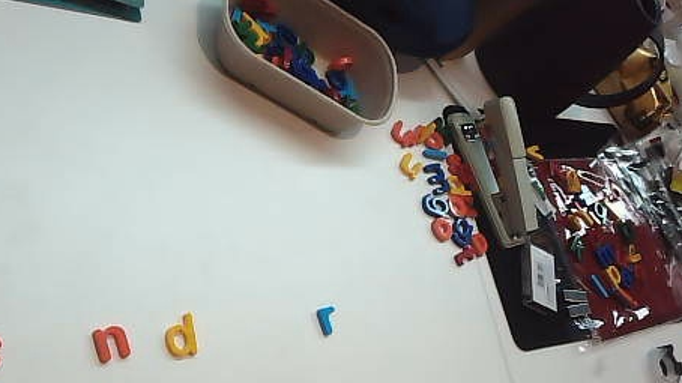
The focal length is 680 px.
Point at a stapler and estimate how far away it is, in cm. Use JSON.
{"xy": [506, 189], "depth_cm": 73.5}
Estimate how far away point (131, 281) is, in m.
0.505
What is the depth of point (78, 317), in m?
0.475
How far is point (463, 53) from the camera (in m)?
0.795
